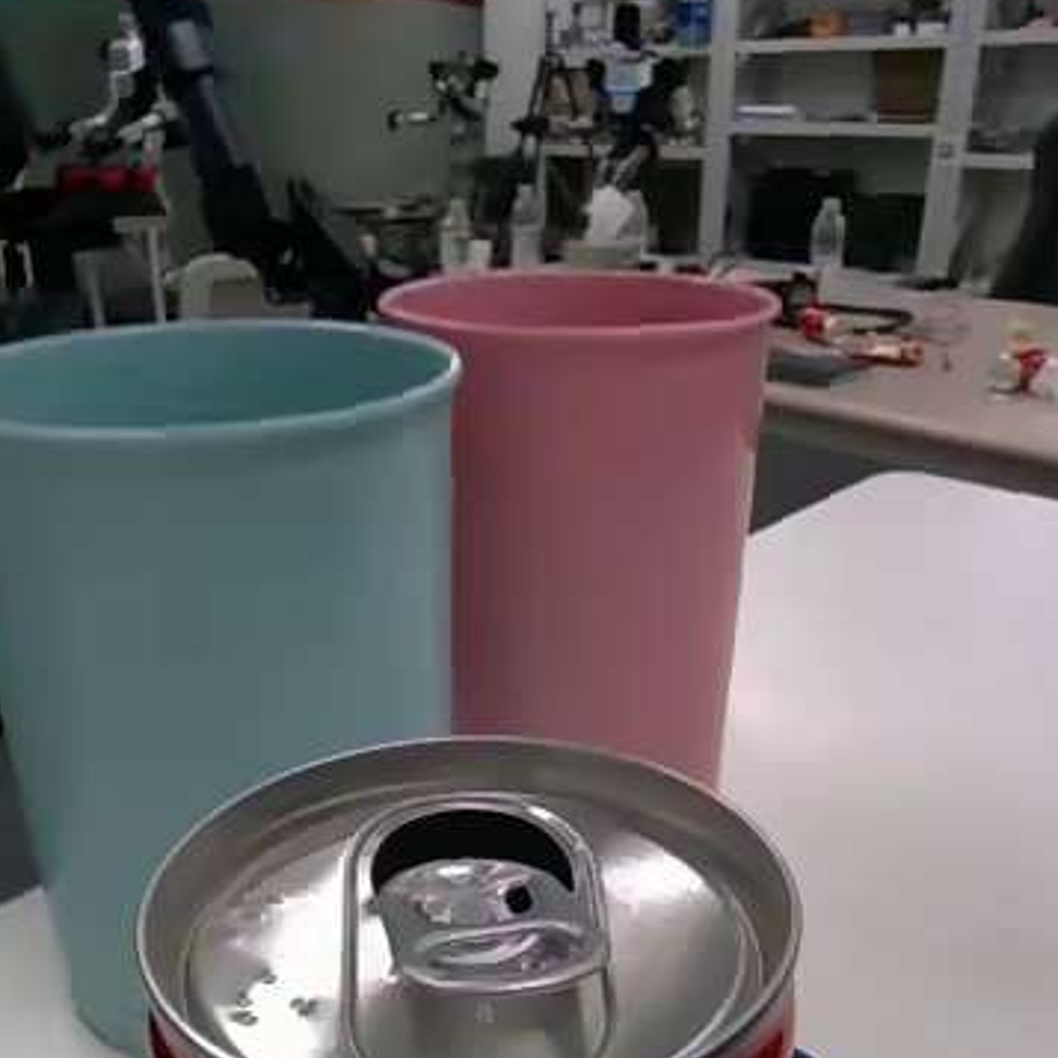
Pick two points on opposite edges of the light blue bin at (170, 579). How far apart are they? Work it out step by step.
Physical size ≈ 14.0 cm
Edges: (6, 716), (447, 601)
Size in the image = sqrt((447 - 6)^2 + (716 - 601)^2) = 456 px
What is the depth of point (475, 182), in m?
7.53
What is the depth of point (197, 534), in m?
0.30
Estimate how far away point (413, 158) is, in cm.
754.7
